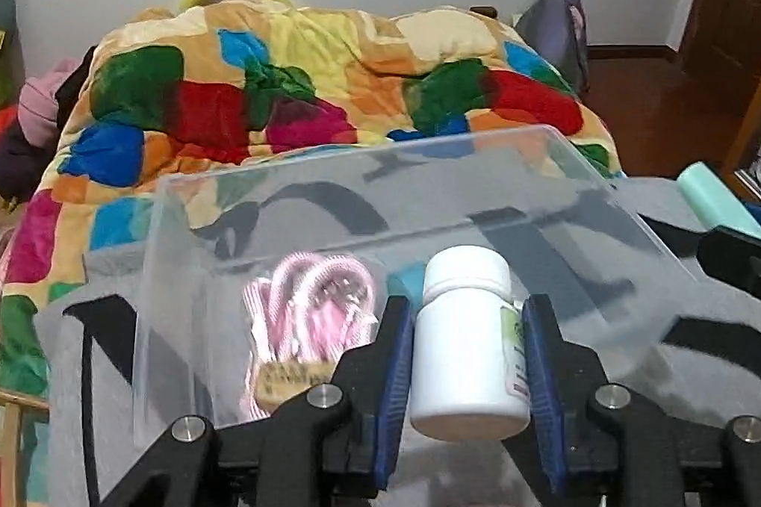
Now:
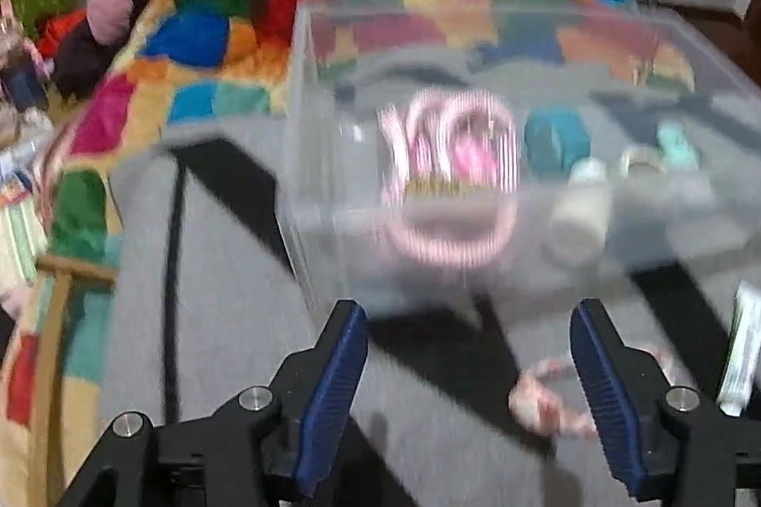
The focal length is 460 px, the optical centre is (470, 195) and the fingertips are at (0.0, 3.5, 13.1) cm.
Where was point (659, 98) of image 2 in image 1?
[550, 207]
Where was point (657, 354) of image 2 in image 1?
out of view
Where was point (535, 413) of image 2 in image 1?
out of view
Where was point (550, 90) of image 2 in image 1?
[438, 204]
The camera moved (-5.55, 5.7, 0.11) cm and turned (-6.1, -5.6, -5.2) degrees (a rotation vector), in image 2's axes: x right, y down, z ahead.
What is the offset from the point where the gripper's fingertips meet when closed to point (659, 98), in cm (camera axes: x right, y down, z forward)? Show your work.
Same point in image 1: (550, 207)
Lens distortion: too large to triangulate
Depth ~ 32.5 cm
Right of the camera ~ 14.5 cm
Down from the camera ~ -7.4 cm
Offset = (right, down, depth) - fingertips = (14.5, -7.4, 32.5) - (0.0, 3.5, 13.1) = (14.5, -10.9, 19.4) cm
Is that point where the fingertips would close? no
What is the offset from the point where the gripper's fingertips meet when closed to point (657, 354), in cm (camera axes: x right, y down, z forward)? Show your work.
Same point in image 1: out of view, so can't triangulate
Depth ~ 18.9 cm
Right of the camera ~ 8.6 cm
Down from the camera ~ 7.3 cm
Offset = (right, down, depth) - fingertips = (8.6, 7.3, 18.9) - (0.0, 3.5, 13.1) = (8.6, 3.8, 5.8) cm
Is that point where the fingertips would close? no
